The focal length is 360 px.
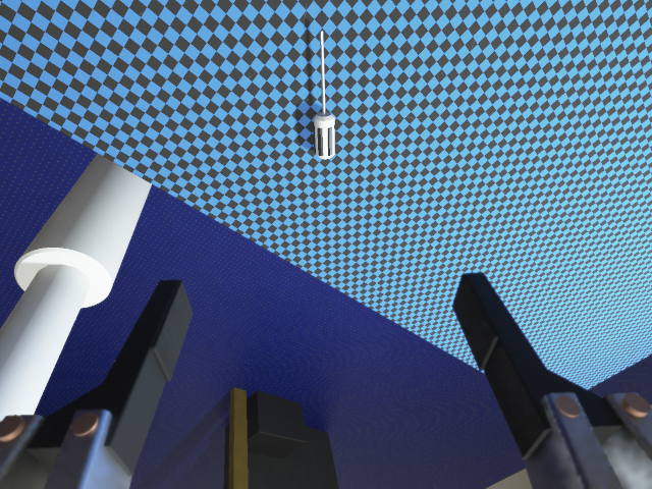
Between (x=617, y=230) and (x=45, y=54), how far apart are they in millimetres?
731

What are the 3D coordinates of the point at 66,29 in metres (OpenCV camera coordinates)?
(-0.199, -0.166, 0.275)

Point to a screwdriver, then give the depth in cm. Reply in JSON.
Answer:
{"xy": [324, 119], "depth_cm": 33.6}

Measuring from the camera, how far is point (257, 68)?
12.48 inches

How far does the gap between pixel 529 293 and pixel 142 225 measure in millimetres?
1149

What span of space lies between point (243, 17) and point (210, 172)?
14.4cm

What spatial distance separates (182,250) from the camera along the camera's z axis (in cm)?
130.1

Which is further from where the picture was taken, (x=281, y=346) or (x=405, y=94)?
(x=281, y=346)

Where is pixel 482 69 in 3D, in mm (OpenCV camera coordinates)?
(156, -174, 357)

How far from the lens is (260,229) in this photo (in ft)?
1.38

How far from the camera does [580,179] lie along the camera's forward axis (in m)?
0.47

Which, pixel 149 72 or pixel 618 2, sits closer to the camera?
pixel 149 72

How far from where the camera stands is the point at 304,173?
38.8 centimetres

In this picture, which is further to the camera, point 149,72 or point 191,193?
point 191,193

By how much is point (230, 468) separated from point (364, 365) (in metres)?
0.82

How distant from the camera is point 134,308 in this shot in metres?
1.42

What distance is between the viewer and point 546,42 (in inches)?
13.87

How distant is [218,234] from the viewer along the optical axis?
1.29 meters
